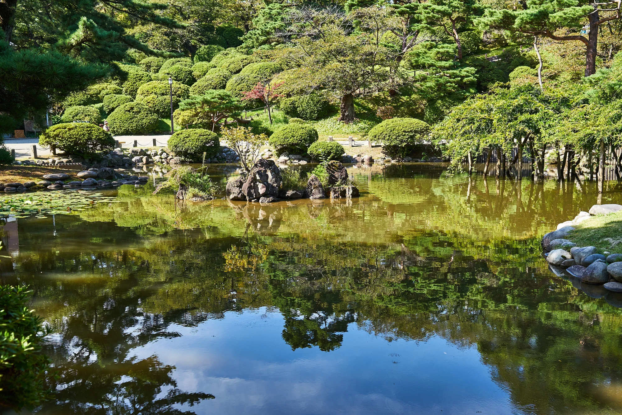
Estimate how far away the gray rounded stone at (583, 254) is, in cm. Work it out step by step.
Endpoints: (570, 252), (595, 252)
Physical size ≈ 37.6 cm
Apparent size = 595 - 570 = 25 px
Focal length ≈ 470 px
Distance from the camera = focal length * physical size / apparent size = 470 * 37.6 / 25 = 706.9 cm
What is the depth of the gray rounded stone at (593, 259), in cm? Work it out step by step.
Endpoints: (581, 264), (606, 256)
Physical size ≈ 36.9 cm
Apparent size = sqrt((606 - 581)^2 + (264 - 256)^2) = 26 px
Distance from the camera = focal length * physical size / apparent size = 470 * 36.9 / 26 = 667.0 cm
